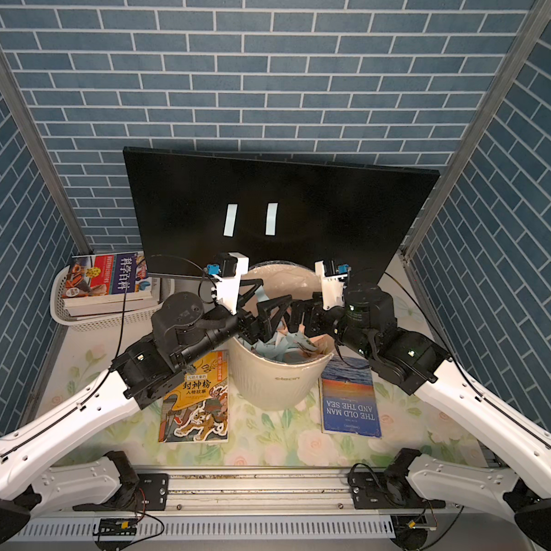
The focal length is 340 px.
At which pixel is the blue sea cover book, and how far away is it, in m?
(348, 405), 0.864 m
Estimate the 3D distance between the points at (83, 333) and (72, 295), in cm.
12.3
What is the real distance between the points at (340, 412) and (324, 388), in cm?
6.8
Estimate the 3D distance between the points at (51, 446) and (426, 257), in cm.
121.0
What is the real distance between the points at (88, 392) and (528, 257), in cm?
94.1
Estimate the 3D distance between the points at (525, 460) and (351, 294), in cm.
28.8
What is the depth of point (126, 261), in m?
1.044
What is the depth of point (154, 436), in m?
0.828
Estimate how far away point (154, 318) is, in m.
0.444
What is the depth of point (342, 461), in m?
0.797
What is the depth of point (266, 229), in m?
0.734
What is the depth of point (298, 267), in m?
0.785
